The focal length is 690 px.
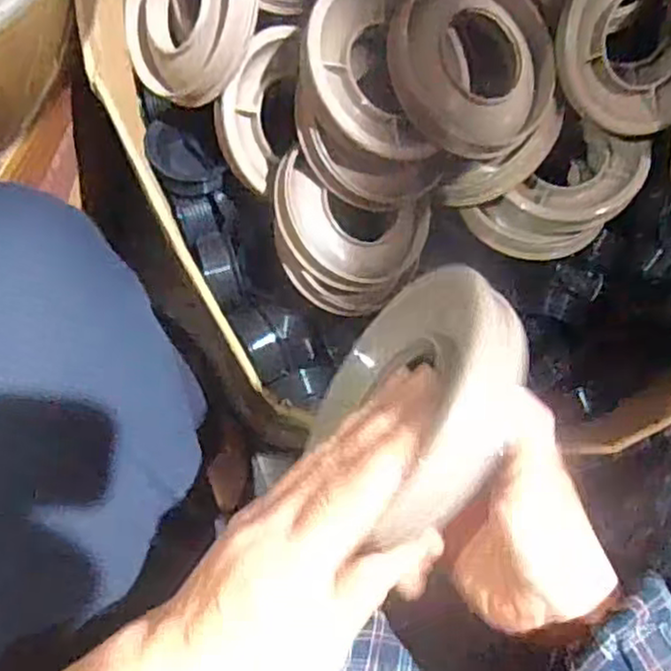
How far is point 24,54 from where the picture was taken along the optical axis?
43.2cm

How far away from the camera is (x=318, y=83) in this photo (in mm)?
498

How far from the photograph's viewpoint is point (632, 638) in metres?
0.274

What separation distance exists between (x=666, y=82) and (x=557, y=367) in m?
0.228

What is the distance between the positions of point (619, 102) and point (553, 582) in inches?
15.73

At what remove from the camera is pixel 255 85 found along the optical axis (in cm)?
56.7

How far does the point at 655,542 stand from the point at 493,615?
0.476 feet

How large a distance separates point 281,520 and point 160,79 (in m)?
0.438

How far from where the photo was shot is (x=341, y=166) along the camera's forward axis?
0.530 meters

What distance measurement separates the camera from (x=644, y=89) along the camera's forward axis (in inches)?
22.25

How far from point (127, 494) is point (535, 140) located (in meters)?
0.401

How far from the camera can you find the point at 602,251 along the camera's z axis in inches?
24.04

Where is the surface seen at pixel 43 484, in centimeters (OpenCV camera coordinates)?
(-13.9, 7.3, 32.3)

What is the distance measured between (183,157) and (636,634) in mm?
490

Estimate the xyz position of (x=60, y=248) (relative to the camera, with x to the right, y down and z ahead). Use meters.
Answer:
(-0.129, -0.038, 0.336)

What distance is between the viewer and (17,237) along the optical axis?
12.91 inches

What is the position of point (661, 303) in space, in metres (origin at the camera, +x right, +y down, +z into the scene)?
(0.284, -0.023, 0.610)

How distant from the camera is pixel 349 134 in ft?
1.671
